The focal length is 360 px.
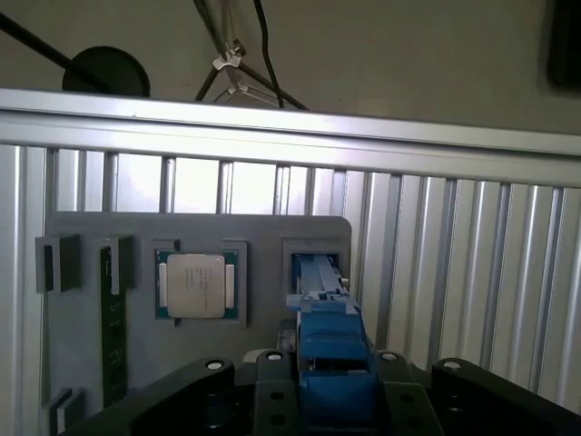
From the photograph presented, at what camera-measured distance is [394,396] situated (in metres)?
0.089

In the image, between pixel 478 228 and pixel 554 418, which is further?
pixel 478 228

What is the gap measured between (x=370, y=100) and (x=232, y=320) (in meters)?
0.961

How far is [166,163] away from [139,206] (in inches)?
1.41

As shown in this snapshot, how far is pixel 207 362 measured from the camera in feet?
0.349

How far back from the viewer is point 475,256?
0.267 metres

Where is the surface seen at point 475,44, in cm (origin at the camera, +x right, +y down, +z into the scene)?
(55.8, -54.0, 107.2)

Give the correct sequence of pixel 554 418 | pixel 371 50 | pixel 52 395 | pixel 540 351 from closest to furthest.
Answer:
pixel 554 418 → pixel 52 395 → pixel 540 351 → pixel 371 50

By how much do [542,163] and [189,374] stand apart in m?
0.294

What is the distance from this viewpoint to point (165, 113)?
25.3 centimetres

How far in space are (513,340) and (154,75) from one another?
106.7 cm

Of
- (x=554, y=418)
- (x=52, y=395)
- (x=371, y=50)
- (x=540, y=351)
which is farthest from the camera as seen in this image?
(x=371, y=50)

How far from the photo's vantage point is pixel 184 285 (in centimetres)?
23.4

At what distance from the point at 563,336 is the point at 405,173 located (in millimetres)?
175

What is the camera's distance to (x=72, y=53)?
1013 millimetres

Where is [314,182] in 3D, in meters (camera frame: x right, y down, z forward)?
(0.018, -0.030, 0.261)

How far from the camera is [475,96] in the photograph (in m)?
1.073

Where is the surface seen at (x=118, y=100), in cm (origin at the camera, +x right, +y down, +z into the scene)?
(-12.0, -8.6, 24.9)

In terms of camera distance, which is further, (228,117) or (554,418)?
(228,117)

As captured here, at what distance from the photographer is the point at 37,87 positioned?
1.012 m

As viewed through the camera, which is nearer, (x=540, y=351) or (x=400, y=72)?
(x=540, y=351)

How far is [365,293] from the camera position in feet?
0.860

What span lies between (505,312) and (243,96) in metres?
0.833
